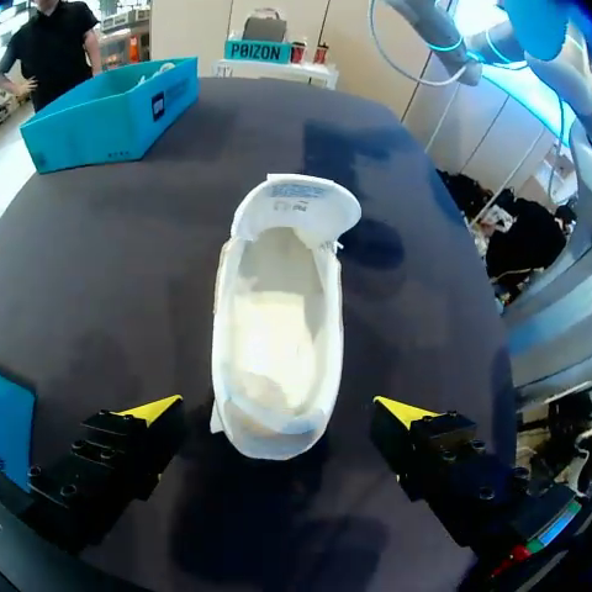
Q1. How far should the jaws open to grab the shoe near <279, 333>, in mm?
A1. approximately 86 mm

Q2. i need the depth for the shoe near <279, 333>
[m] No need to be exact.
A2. approximately 0.25 m

